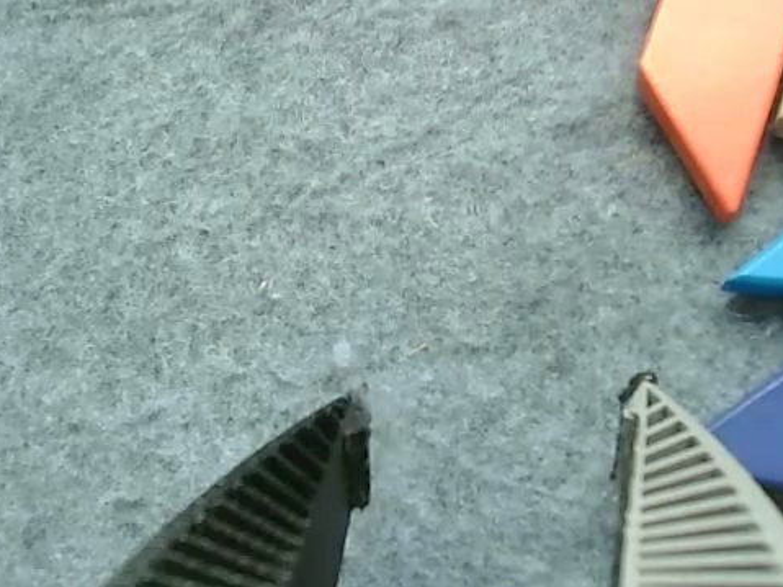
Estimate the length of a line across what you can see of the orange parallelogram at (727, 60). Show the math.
Actual size ≈ 2.5 cm
Opposite edges: (647, 36), (780, 77)
Size in the image = √((780 - 647)² + (77 - 36)²) = 139 px
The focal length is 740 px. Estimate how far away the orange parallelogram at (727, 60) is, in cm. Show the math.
Distance = focal length × actual size / size in the image = 740 × 2.5 / 139 = 13.3 cm
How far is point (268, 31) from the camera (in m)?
0.179
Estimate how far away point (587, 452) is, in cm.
14.1
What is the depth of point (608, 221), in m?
0.148
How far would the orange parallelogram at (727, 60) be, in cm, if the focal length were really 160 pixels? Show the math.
Distance = focal length × actual size / size in the image = 160 × 2.5 / 139 = 2.9 cm
